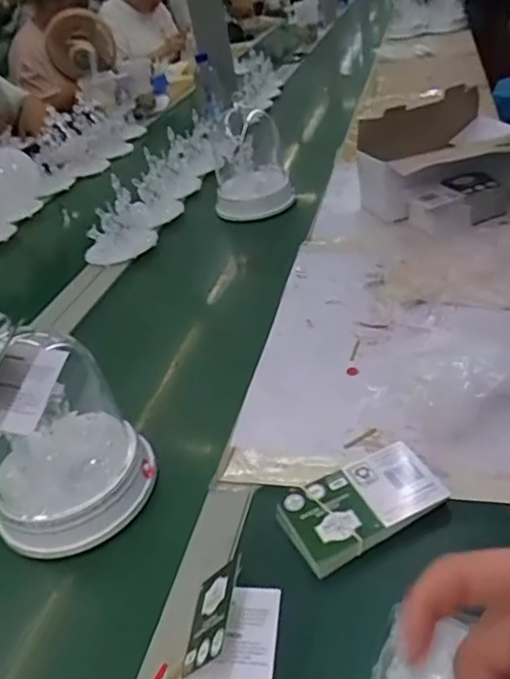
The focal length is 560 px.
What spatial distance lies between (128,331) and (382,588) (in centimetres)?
74.7

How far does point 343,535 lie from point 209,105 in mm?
1162

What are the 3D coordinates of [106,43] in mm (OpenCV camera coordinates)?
(-486, -970, 1840)

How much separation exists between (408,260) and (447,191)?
0.430ft

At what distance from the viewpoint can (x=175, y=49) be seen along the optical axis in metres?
2.316

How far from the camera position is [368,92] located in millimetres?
1877

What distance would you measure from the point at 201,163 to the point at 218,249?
0.740 ft

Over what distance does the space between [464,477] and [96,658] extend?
395 millimetres

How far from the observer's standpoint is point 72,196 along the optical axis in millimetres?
1379

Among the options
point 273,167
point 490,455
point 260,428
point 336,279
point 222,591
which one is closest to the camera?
point 222,591

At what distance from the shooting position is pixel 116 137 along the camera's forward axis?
157.8cm

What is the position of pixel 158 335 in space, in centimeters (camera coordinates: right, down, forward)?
(-18.7, -0.7, 108.7)

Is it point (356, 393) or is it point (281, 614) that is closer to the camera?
point (281, 614)

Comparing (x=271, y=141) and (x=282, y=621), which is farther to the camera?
(x=271, y=141)

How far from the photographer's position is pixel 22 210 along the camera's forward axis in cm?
122.4

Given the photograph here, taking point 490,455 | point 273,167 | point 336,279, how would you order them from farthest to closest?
point 273,167 > point 336,279 > point 490,455

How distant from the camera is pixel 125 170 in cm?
164.2

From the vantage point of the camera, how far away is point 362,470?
1.609 feet

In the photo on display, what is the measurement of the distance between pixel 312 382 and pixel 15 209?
0.876 m

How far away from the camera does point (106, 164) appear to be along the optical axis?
1.493 metres

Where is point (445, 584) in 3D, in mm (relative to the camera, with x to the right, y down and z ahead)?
(78, 100, 228)

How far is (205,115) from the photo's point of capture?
52.83 inches

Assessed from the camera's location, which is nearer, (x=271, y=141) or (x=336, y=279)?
(x=336, y=279)
